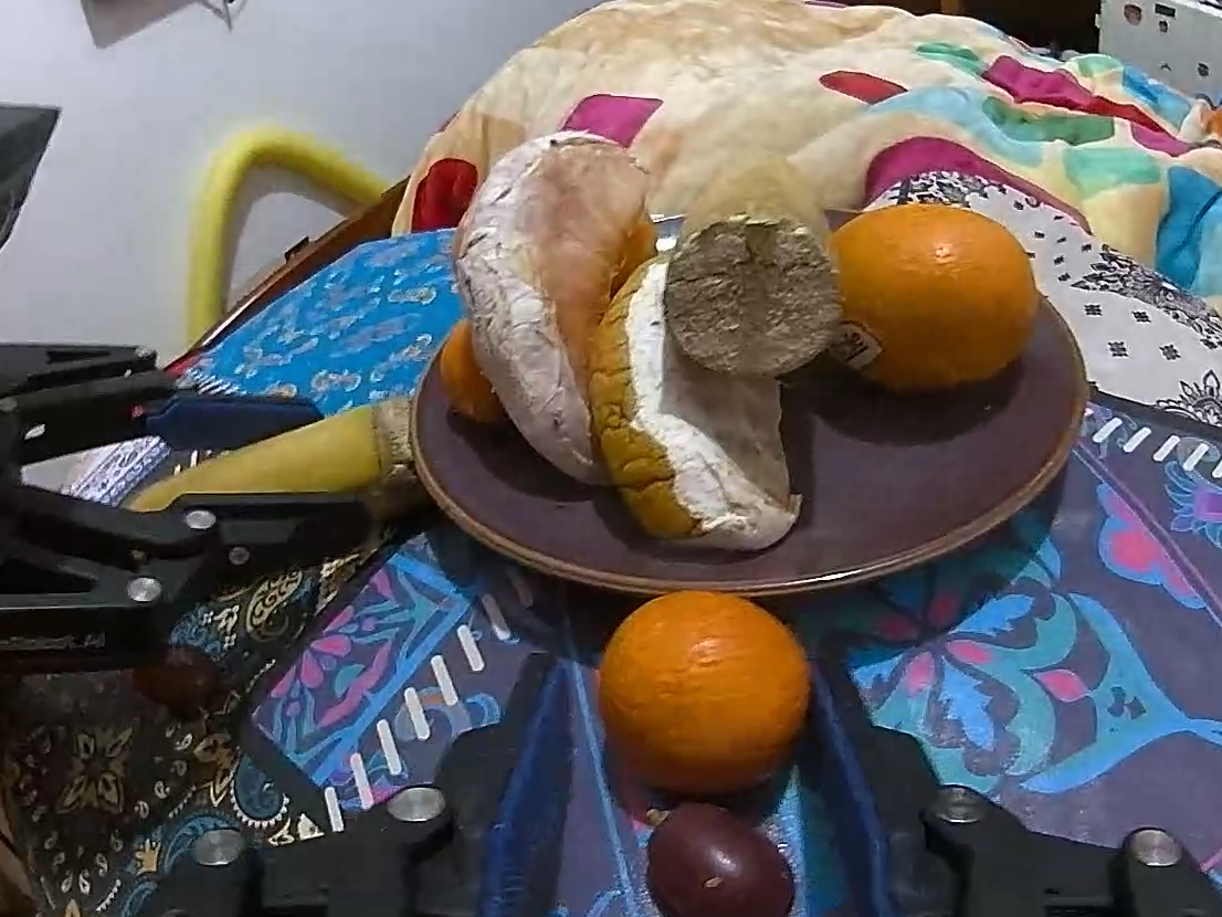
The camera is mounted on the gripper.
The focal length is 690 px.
**To pick up the small orange at 702,677, how wide is it across?**
Just about 35 millimeters.

**What distance separates the dark round fruit at 720,882 from the small orange at 702,677?**
Just about 33 millimeters.

**The dark brown plate at 898,483 or the dark round fruit at 720,882, farther from camera?**
It's the dark brown plate.

